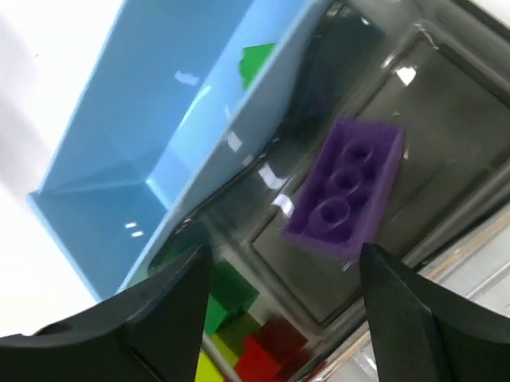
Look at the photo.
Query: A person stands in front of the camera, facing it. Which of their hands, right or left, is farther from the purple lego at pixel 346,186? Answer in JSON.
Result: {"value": "right"}
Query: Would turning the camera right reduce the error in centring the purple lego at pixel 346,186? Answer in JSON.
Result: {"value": "yes"}
